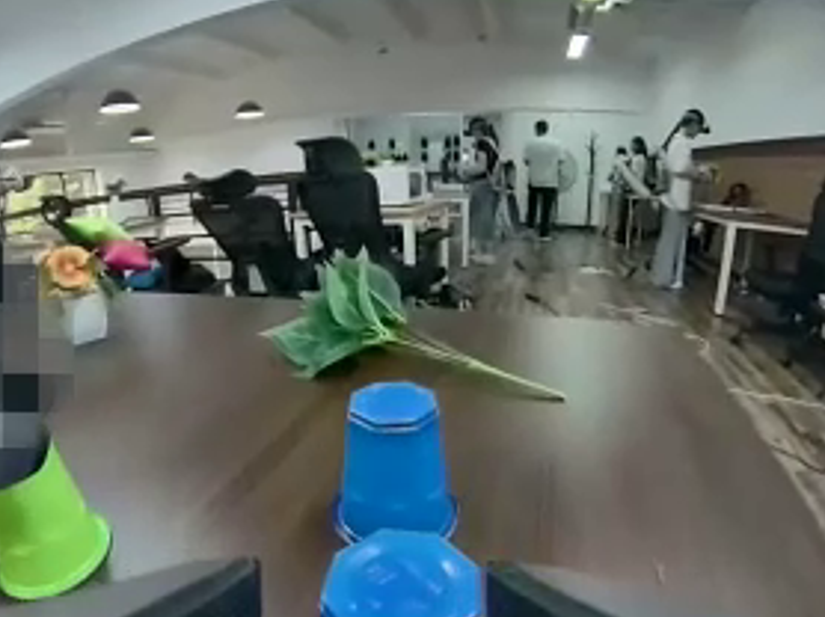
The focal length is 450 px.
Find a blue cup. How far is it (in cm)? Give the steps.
Location: (390, 455)
Endpoints: (344, 464), (442, 457)
Span in the image = √((442 - 344)² + (464 - 457)²) = 98 px
Real span ≈ 5.1 cm
Distance = focal length × real span / span in the image = 450 × 5.1 / 98 = 23.4 cm
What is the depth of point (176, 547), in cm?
23.7
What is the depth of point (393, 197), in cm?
267.2
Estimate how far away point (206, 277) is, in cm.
249.1
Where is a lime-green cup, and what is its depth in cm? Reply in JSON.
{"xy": [48, 541], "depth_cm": 19.5}
